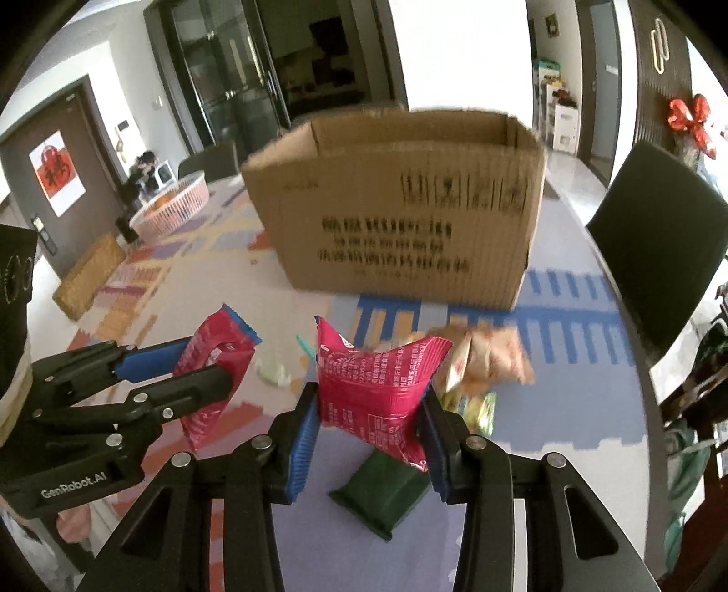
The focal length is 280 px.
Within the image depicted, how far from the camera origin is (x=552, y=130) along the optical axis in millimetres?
2246

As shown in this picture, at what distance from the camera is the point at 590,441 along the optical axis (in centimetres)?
14.5

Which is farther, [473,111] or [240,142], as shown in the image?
[240,142]

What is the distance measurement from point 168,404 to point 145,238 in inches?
28.19

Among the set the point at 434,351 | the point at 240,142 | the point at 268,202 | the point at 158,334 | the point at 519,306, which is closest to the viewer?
the point at 434,351

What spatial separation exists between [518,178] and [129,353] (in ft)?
0.82

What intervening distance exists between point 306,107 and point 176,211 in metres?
3.24

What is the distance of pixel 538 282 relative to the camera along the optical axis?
0.828 ft

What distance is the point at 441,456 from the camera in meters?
0.07

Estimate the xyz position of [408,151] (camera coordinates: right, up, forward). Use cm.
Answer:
(2.5, 9.8, 14.8)

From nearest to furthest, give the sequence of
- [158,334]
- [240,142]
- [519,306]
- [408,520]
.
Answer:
1. [408,520]
2. [519,306]
3. [158,334]
4. [240,142]

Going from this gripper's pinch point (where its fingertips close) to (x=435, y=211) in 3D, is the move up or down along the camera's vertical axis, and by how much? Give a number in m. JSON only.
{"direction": "up", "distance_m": 0.106}

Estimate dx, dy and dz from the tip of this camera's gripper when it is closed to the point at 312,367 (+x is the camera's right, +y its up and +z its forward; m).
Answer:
(-0.049, -0.010, 0.109)

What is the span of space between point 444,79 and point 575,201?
147.6cm

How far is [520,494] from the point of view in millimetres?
57

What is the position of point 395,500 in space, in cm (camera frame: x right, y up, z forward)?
(1.7, -11.7, 14.7)

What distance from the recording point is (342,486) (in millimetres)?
161

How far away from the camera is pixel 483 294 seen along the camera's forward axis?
0.23 meters

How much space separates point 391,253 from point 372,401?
0.15 m

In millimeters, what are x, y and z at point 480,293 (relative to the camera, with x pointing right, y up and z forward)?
(96, 17, 227)

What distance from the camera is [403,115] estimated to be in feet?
0.79

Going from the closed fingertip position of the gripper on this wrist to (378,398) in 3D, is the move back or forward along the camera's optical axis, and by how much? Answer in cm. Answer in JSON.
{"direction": "back", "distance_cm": 3.8}

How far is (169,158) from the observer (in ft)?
4.97

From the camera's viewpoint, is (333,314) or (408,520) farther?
(333,314)

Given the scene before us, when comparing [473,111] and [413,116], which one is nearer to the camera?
[473,111]

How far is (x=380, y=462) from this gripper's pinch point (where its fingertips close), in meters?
0.07

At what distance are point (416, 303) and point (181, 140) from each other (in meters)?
2.18
